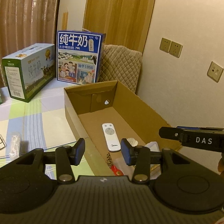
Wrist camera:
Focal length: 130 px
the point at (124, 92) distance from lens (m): 0.475
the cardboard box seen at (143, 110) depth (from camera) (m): 0.415
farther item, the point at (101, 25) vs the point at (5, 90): point at (101, 25)
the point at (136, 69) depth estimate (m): 0.886
